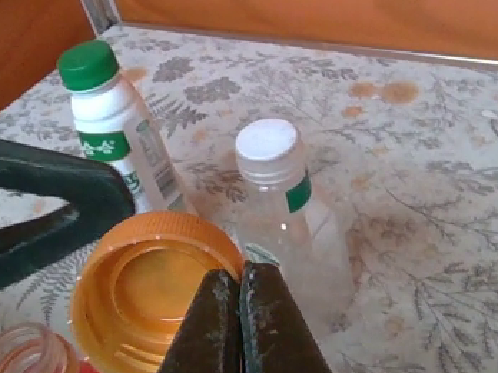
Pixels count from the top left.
Operator: Scanning the image like a line of Arabic text, which would you come to first, the white cap at column 271, row 146 or the orange cap at column 140, row 277?
Robot: the white cap
Operator: To make 'the orange cap at column 140, row 277 is ___ the camera than the white cap at column 271, row 146' false, which would you put in the blank, farther from or closer to?
Robot: farther from
Operator: Does the white bottle at column 115, row 125 fall short of being as close to the camera as the orange cap at column 140, row 277?
Robot: yes
Operator: Could the gripper sweep through the whole right half of the photo and hit the white bottle at column 115, row 125?
Robot: no
Operator: To shift the view from the white bottle at column 115, row 125 toward the white cap at column 271, row 146, should the camera pan right or left?
Robot: right
